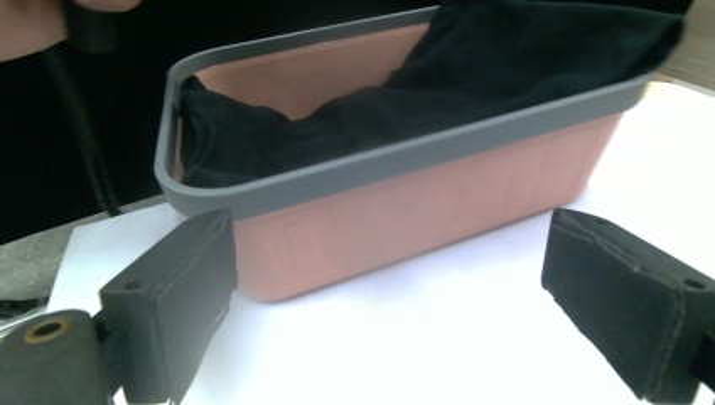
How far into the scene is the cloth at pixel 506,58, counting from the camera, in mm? 267
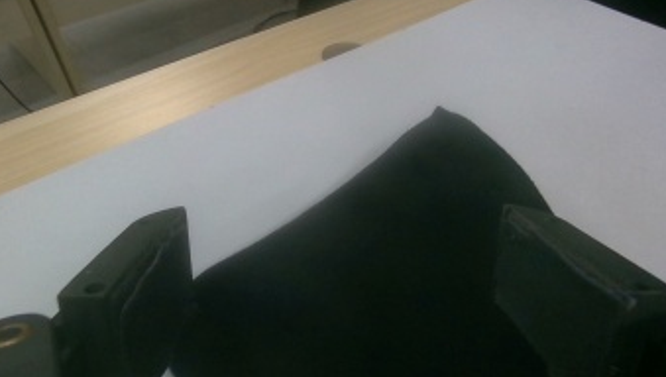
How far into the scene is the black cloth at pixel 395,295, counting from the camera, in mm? 209
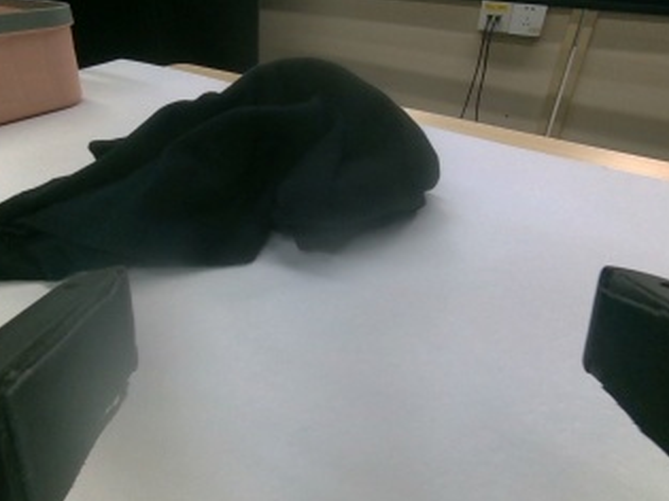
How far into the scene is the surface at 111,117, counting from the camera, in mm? 430
